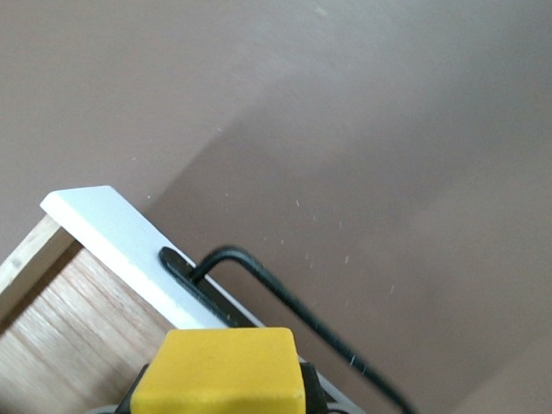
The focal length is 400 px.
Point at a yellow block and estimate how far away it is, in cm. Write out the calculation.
Pixel: (218, 405)
Edge pixels: (131, 405), (304, 405)
Size in the image = 304 − 131 = 173 px
Actual size ≈ 5.0 cm
Depth = focal length × actual size / size in the image = 400 × 5.0 / 173 = 11.6 cm
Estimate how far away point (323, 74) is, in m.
0.345
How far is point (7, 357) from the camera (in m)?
0.257
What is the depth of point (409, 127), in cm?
35.2
